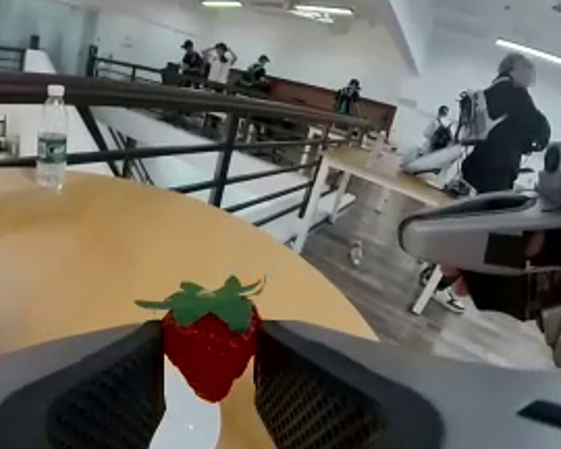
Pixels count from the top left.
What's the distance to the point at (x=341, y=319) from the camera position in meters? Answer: About 0.54m
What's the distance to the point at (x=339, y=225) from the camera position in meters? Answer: About 3.16m
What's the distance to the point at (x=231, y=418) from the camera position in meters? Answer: About 0.32m
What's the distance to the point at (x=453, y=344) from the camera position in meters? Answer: About 1.94m
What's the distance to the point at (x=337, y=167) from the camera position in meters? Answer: About 2.01m
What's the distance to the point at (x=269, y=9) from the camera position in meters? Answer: About 5.75m
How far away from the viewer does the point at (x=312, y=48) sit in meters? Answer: About 5.97m
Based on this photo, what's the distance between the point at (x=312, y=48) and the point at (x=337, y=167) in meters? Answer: About 5.13m
